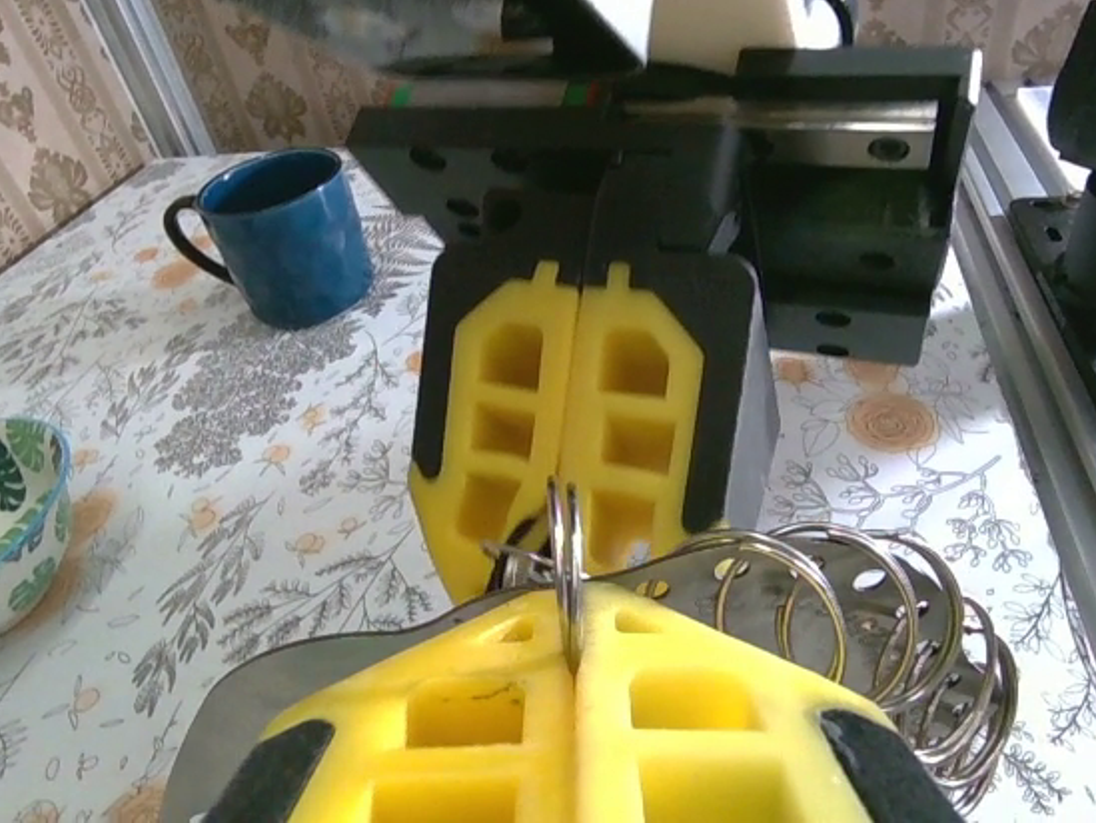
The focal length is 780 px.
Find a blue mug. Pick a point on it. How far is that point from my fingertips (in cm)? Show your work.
Where the fingertips would meet: pixel (576, 629), depth ~ 9.4 cm
Blue mug: pixel (282, 218), depth ~ 43.9 cm
Forward = object depth - fingertip depth = 43.9 - 9.4 = 34.5 cm
Right of the fingertips ~ -16.0 cm
Down from the fingertips ~ -10.6 cm
Total distance = sqrt(forward**2 + right**2 + down**2) = sqrt(34.5**2 + (-16.0)**2 + (-10.6)**2) = 39.5 cm
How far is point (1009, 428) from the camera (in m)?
0.343
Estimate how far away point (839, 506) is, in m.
0.324
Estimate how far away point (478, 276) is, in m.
0.125
